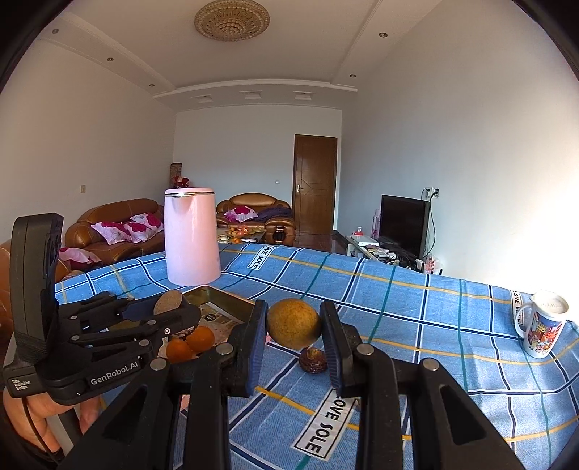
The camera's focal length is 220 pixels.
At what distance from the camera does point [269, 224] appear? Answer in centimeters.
338.1 centimeters.

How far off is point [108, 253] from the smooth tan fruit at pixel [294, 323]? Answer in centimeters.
215.5 centimeters.

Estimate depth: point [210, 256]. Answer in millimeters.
485 millimeters.

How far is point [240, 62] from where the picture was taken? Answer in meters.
2.304 meters.

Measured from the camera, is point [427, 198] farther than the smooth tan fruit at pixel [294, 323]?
Yes.

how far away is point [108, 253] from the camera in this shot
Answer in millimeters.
1492 millimeters.

